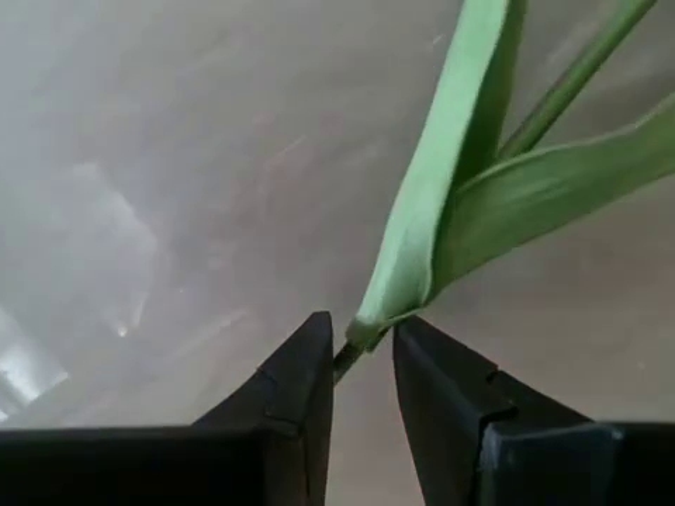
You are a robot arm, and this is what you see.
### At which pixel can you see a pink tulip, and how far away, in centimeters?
No pink tulip in this image.

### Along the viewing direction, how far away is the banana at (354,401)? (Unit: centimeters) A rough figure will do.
Banana not found.

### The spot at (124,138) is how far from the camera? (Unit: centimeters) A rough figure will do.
11 centimetres.

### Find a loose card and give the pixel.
Loose card not found.

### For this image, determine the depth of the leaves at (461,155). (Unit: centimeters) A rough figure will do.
10 centimetres.

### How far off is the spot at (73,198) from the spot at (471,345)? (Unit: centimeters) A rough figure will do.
11 centimetres.

